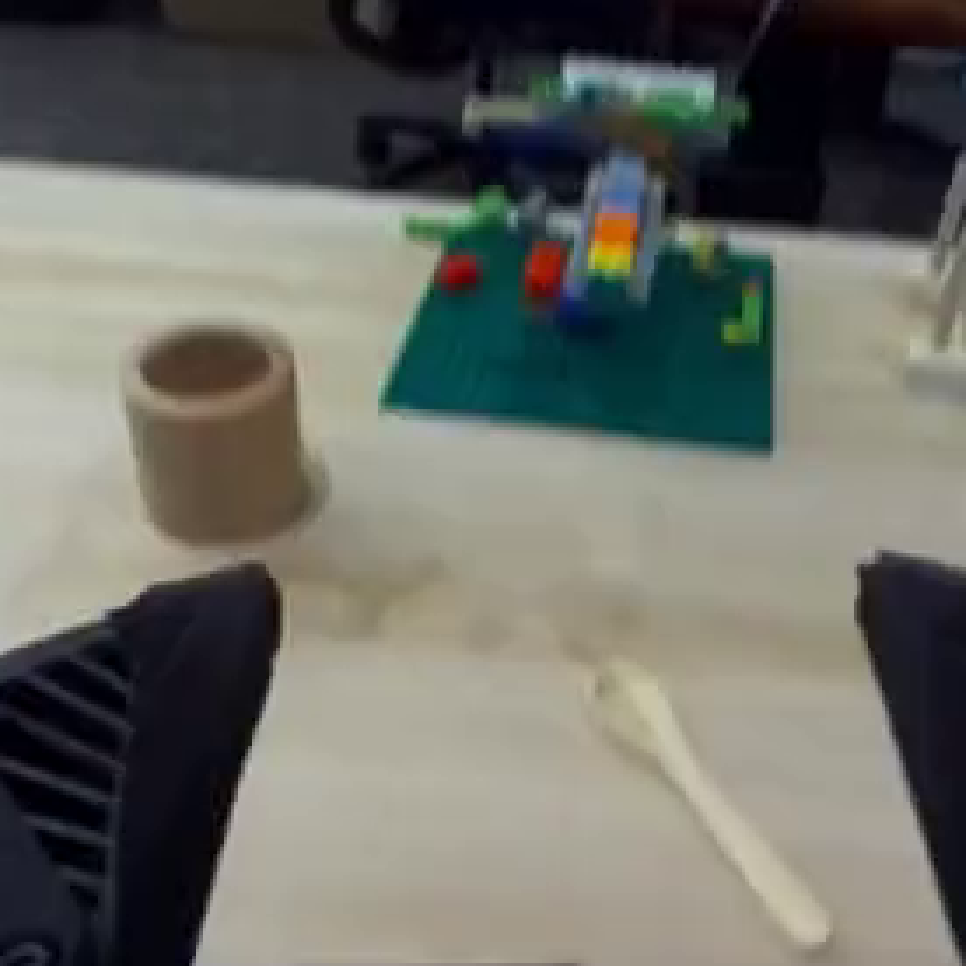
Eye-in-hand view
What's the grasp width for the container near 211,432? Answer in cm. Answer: The container near 211,432 measures 5.6 centimetres across.
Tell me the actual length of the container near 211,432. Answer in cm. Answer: The length of the container near 211,432 is about 8.0 centimetres.
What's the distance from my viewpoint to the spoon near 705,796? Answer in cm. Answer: The camera is separated from the spoon near 705,796 by 37.6 centimetres.
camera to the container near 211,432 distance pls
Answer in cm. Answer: Seen from the camera, the container near 211,432 lies at a depth of 42.3 centimetres.
